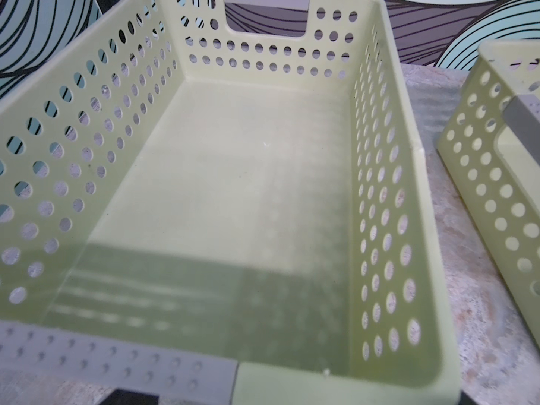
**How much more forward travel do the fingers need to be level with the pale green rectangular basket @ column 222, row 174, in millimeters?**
151mm

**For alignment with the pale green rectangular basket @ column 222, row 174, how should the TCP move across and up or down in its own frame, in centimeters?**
left 5.4cm / up 3.0cm

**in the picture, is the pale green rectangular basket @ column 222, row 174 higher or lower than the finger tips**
higher

